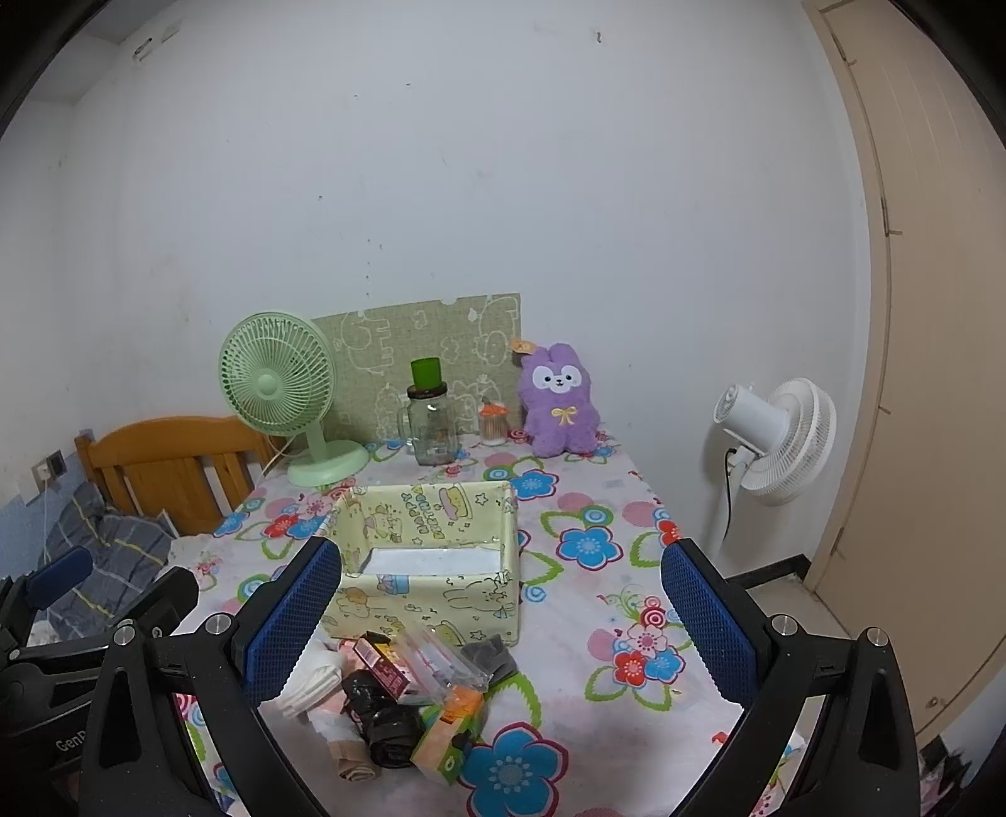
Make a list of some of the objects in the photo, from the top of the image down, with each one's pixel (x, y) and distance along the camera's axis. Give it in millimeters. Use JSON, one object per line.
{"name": "green desk fan", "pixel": [277, 371], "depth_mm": 523}
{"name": "purple plush toy", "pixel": [554, 386], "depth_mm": 687}
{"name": "glass mason jar mug", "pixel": [426, 424], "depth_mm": 658}
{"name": "white fan", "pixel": [785, 439], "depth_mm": 628}
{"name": "yellow storage box", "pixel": [444, 558], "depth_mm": 434}
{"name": "clear plastic bag", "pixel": [437, 666], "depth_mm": 237}
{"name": "white cable bundle", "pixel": [318, 672], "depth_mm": 261}
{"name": "black rolled pouch", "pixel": [393, 733], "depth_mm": 203}

